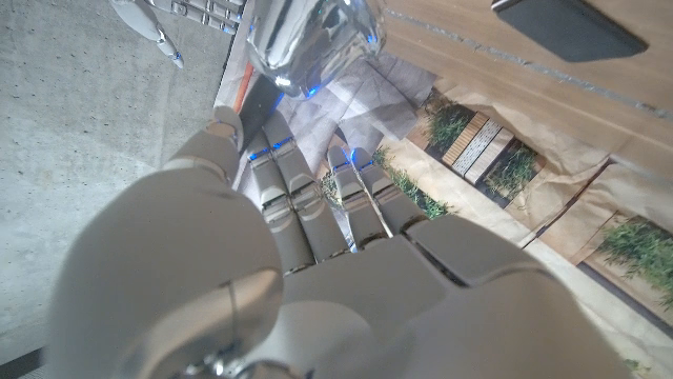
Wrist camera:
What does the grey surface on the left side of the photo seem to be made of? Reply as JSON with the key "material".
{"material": "concrete"}
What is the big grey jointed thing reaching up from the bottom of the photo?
A robot hand
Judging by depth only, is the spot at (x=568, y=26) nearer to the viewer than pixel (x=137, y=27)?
yes
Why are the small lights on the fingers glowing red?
The small lights on the fingers are blue, not red.
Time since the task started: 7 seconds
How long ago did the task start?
The task started 7 seconds ago.
